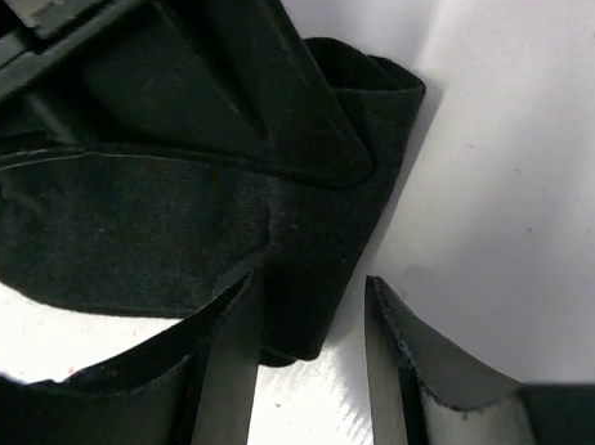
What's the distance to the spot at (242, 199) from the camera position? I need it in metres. 0.190 m
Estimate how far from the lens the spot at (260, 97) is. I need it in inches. 5.5 in
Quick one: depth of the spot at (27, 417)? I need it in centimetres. 4.3 cm
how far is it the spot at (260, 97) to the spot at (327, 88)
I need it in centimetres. 1.9 cm
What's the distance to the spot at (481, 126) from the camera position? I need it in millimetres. 159 mm
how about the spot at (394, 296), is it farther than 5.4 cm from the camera yes
